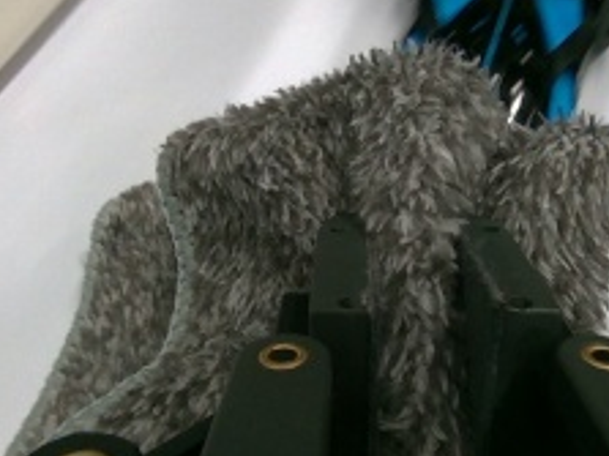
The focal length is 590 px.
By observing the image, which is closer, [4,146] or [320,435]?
[320,435]

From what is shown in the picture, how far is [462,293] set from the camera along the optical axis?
89 mm

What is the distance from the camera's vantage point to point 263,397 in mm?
64

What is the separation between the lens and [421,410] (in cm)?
8.3

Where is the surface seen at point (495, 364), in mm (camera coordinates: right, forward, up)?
(25, 75, -18)

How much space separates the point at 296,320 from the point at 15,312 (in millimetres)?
126

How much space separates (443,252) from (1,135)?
0.188 metres

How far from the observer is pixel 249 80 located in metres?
0.232

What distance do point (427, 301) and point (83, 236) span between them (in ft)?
0.456

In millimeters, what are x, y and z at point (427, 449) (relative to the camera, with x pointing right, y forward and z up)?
(17, 81, -31)

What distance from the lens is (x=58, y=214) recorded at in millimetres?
200

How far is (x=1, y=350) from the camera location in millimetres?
175

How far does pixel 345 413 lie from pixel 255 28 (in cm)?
20.5

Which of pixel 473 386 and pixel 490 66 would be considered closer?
pixel 473 386

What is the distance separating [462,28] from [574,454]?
6.96 inches

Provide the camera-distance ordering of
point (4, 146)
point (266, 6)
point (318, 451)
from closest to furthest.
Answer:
point (318, 451) < point (4, 146) < point (266, 6)

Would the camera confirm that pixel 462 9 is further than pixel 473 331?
Yes

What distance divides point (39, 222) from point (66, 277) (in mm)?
25

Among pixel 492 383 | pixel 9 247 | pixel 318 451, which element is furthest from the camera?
pixel 9 247

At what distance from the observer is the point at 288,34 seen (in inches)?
9.72

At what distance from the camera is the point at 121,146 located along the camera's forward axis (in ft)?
0.709

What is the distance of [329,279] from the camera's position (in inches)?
3.26

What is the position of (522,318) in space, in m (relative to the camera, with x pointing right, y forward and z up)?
(0.028, 0.073, -0.011)
